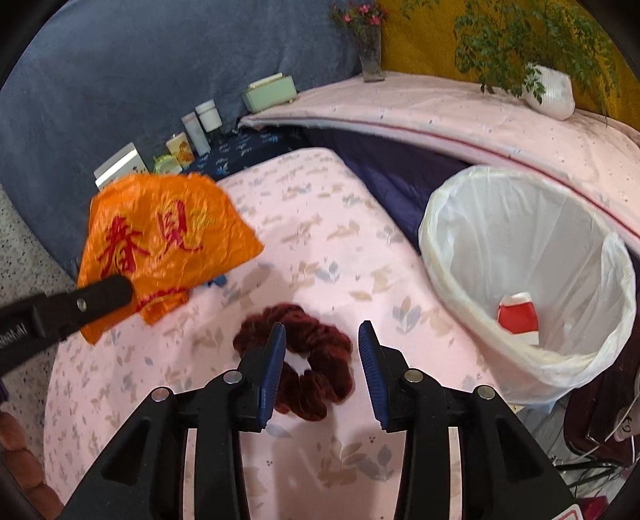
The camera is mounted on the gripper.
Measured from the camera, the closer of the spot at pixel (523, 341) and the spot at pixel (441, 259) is the spot at pixel (523, 341).
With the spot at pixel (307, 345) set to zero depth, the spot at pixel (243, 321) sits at 4.9 cm.
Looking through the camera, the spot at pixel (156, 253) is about 11.6 cm away.
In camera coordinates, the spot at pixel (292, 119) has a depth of 58.7 cm.
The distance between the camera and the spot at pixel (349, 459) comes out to 11.5 cm.
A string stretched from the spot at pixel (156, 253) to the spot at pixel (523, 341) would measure 22.2 cm.
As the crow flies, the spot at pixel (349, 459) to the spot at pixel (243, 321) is 14.1 cm.
